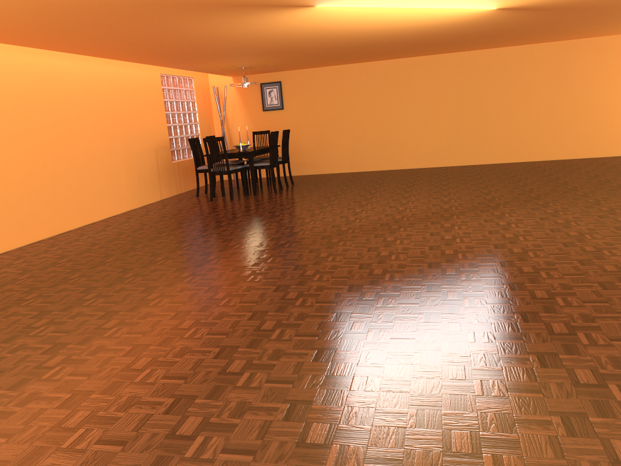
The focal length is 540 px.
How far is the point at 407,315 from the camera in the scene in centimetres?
249

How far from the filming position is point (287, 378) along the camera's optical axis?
199 cm

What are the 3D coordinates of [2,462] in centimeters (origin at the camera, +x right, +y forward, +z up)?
(-93, 161, -69)

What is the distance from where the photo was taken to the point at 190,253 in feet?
13.4

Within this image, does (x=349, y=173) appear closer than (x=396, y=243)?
No

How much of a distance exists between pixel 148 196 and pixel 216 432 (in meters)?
5.86

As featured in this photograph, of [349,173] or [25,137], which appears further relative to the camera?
[349,173]

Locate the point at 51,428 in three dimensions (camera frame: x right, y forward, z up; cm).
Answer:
(-86, 178, -65)

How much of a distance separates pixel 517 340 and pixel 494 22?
4304 millimetres

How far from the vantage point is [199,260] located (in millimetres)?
3862

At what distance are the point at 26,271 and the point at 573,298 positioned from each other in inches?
143

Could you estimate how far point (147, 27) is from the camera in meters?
4.11

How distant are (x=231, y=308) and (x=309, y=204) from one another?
328 cm

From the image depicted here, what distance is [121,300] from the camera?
10.1 ft

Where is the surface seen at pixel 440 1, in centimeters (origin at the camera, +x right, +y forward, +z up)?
(99, 411, 177)

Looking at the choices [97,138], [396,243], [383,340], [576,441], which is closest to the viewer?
[576,441]

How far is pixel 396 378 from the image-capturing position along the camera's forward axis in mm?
1918

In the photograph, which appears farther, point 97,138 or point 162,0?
point 97,138

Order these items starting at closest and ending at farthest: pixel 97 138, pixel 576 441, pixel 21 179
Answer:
1. pixel 576 441
2. pixel 21 179
3. pixel 97 138

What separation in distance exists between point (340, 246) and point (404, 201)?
1917 mm

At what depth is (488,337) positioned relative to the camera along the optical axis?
2185 millimetres

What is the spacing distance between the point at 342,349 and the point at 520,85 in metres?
7.10

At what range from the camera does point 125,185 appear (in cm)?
661
